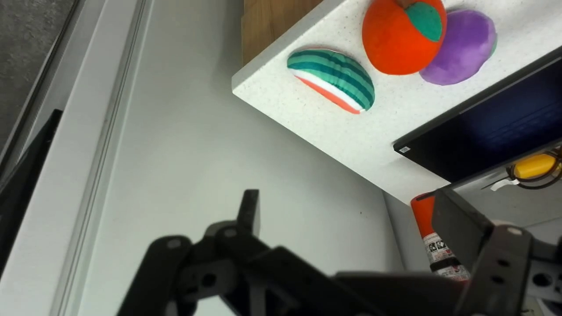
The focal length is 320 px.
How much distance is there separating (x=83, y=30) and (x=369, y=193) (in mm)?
727

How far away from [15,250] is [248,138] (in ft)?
1.15

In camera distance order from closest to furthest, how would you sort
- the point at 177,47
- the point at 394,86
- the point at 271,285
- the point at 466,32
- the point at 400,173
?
the point at 271,285 < the point at 466,32 < the point at 394,86 < the point at 177,47 < the point at 400,173

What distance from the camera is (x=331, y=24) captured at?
1.136 feet

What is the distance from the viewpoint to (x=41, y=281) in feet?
0.83

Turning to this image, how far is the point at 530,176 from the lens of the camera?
0.57 m

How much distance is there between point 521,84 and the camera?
412 mm

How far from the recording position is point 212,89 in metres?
0.54

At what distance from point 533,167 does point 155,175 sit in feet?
2.02

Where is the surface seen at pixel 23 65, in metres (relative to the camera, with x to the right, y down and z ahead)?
(-1.151, -0.412, 1.432)

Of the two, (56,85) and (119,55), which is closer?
(119,55)

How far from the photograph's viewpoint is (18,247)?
25.1cm

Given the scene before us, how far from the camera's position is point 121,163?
1.180 feet

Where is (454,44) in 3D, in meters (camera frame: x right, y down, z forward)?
(0.171, -0.114, 0.320)

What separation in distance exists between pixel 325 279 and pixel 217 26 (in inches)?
25.27

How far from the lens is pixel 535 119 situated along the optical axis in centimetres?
46.2

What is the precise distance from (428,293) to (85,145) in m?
0.35

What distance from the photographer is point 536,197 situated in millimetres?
590

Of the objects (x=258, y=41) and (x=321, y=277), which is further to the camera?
(x=258, y=41)

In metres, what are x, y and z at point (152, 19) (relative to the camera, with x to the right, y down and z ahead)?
(-0.208, -0.223, 0.515)

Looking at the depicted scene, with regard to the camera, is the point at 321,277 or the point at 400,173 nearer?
the point at 321,277

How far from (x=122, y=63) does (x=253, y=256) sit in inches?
16.52

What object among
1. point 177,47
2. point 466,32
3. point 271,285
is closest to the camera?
point 271,285
